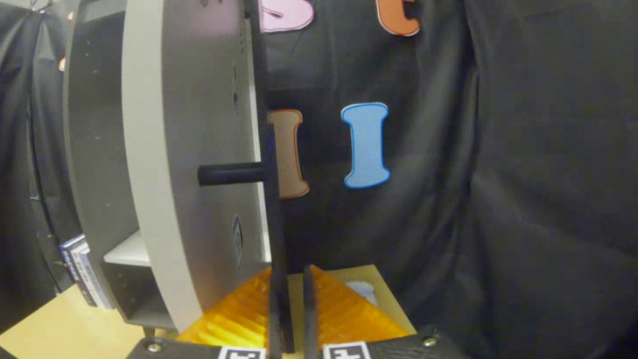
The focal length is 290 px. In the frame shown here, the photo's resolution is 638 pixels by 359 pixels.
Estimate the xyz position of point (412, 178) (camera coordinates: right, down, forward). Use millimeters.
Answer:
(333, -1, 982)

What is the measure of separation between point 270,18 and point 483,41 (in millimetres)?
795

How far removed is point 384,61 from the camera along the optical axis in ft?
2.812

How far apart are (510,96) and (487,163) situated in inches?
11.71

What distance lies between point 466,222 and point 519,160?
381mm

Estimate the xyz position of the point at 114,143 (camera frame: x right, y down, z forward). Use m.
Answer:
(-0.464, -0.087, 0.529)

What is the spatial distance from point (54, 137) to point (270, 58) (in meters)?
0.861

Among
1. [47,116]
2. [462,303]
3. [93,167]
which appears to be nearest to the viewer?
[93,167]

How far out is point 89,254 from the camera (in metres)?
0.591

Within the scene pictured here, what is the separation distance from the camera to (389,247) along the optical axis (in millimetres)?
1041

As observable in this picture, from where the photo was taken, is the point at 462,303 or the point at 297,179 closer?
the point at 297,179

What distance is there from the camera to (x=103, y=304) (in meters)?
0.623

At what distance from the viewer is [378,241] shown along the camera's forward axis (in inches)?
40.54

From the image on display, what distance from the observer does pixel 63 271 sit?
2.555 feet

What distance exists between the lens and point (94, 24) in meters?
0.365

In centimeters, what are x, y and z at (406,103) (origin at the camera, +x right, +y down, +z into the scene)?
(30.2, -28.8, 91.3)

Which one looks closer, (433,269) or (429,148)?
(429,148)

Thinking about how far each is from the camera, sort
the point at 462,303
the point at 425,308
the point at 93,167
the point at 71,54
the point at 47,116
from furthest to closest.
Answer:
the point at 425,308, the point at 462,303, the point at 47,116, the point at 93,167, the point at 71,54

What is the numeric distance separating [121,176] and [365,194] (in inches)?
29.27

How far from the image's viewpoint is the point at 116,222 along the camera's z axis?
1.707 feet

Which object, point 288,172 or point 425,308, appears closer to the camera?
point 288,172

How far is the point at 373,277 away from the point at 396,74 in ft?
2.625

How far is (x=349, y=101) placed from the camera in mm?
866
